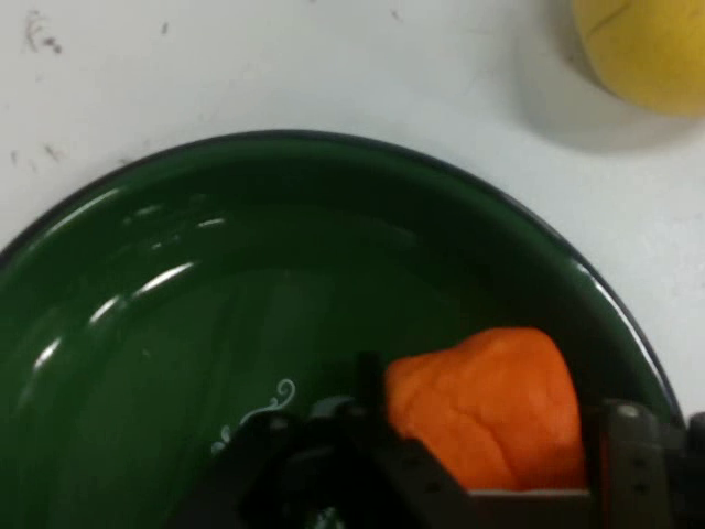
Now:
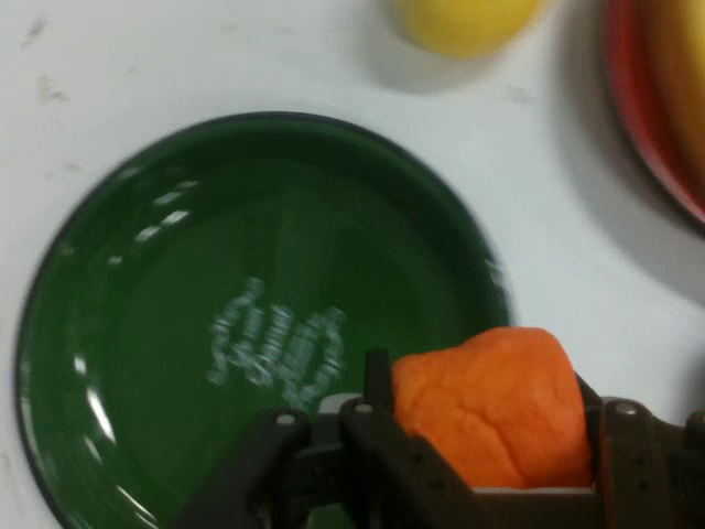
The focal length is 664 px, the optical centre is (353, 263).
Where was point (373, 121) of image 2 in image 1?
[505, 178]
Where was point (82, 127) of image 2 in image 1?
[77, 97]
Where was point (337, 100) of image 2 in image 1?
[457, 136]
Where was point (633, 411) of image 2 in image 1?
on the gripper
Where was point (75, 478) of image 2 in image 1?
out of view
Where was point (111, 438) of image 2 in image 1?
out of view
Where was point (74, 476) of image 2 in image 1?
out of view
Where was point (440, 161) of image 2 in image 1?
[594, 258]
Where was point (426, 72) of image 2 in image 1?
[598, 121]
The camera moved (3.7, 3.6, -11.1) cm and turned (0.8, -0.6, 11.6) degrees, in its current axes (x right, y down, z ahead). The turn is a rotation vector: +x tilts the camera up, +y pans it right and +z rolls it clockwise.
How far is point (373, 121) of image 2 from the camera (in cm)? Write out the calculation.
Match in image 1: (505, 178)
Lens distortion: small
Corrected for the turn = (505, 178) rotated by (-0.8, 0.6, -11.6) degrees = (493, 158)
Shift in x = 493 − 373 = 120 px
Pixels from centre = 493 − 353 = 140 px
Depth = (focal length × move right − pixels from centre × move ahead) ÷ shift = (664 × 3.7 − 140 × (-11.1)) ÷ 120 = (2456.8 − (-1554)) ÷ 120 = 4010.8 ÷ 120 = 33.4 cm
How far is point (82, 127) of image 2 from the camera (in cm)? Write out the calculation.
Match in image 1: (77, 97)
Lens distortion: small
Corrected for the turn = (77, 97) rotated by (-0.8, 0.6, -11.6) degrees = (59, 165)
Shift in y = 165 − 127 = 38 px
Pixels from centre = 165 − 263 = -98 px
Depth = (focal length × move down − pixels from centre × move ahead) ÷ shift = (664 × 3.6 − (-98) × (-11.1)) ÷ 38 = (2390.4 − 1087.8) ÷ 38 = 1302.6 ÷ 38 = 34.3 cm
